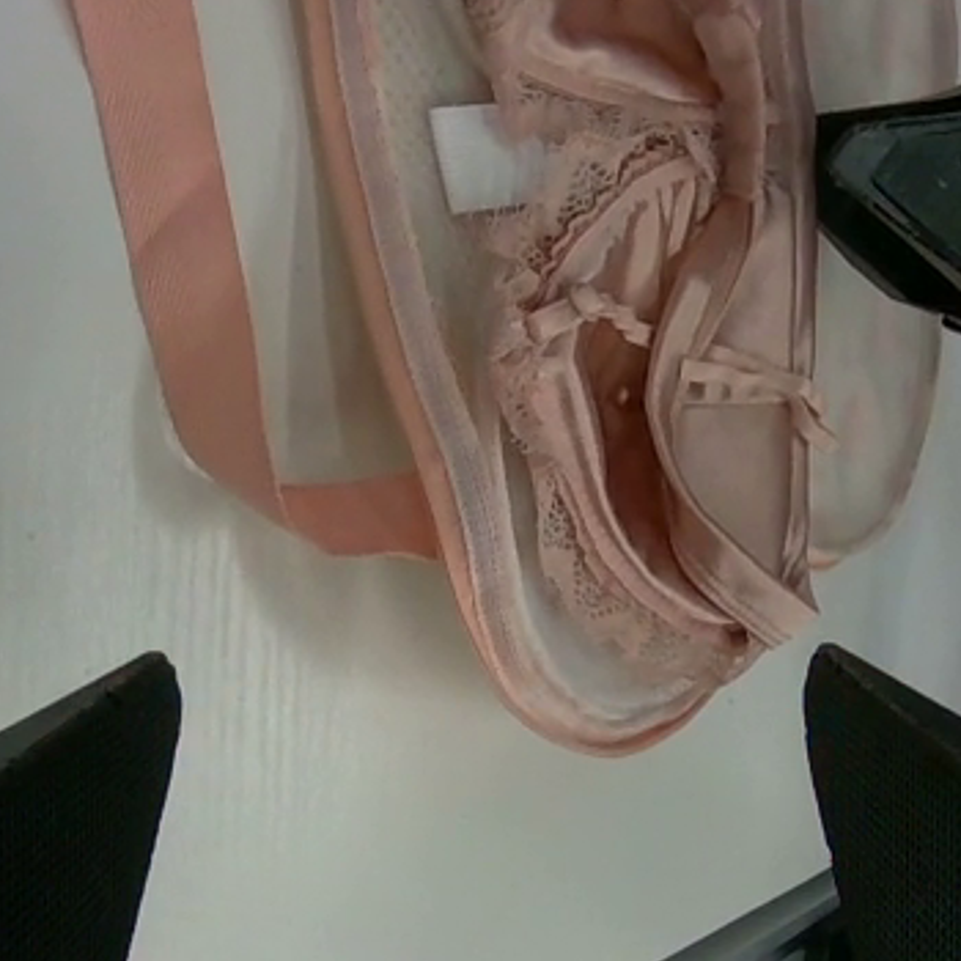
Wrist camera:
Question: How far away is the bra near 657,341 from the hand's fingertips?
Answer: Approx. 140 millimeters.

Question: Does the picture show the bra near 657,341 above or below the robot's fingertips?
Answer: Above.

